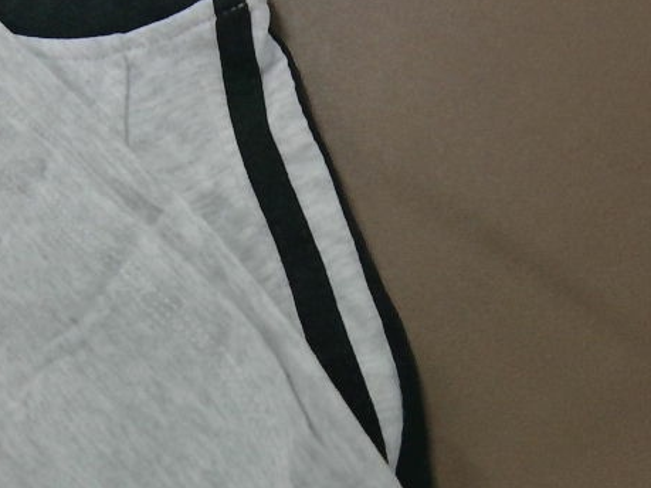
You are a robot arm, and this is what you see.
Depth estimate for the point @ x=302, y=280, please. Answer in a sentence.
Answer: The point @ x=302, y=280 is at a depth of 18.9 cm.
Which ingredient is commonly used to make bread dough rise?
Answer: Yeast
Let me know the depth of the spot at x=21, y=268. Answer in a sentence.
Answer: From the viewpoint of this photo, the spot at x=21, y=268 is 20.4 cm away.
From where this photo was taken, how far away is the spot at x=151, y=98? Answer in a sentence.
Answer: Along the camera's viewing axis, the spot at x=151, y=98 is 20.5 cm out.
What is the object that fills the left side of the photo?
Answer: It is a piece of clothing.
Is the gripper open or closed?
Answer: The gripper is not visible.
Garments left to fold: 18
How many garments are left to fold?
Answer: There are 18 garments left to fold.
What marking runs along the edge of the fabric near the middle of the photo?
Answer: A dark stripe runs along it.
